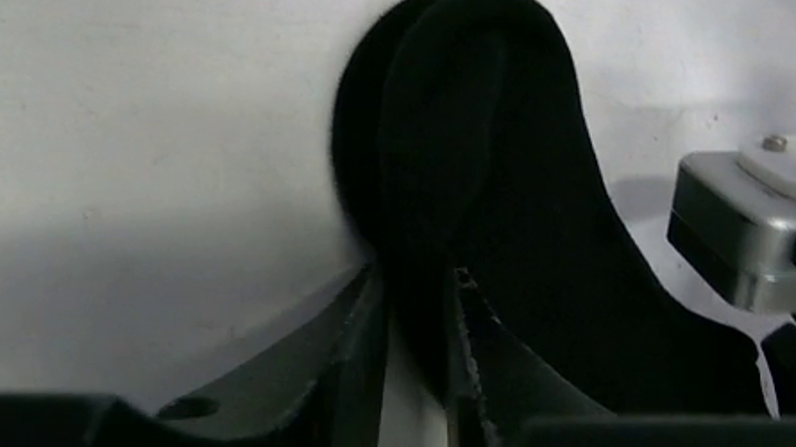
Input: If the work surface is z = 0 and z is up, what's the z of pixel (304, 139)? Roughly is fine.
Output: approximately 0 mm
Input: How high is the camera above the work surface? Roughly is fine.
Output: approximately 130 mm
